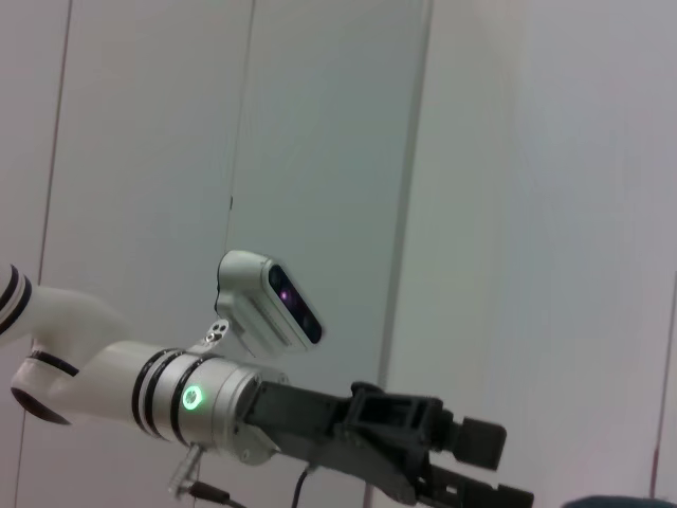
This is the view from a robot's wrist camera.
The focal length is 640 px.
Camera distance of the point at (534, 71)? Reply in plain English. -> About 3.0 ft.
Tell me which of the point at (493, 57) and the point at (309, 103) is more distant from the lens. Reply in plain English. -> The point at (309, 103) lies farther out.
how far apart the point at (129, 271) and the point at (33, 457)
Reply in plain English. -> Best guess: 1.4 ft.
distance from camera to the point at (372, 163)? Reply in plain English. -> 4.6 ft, roughly.
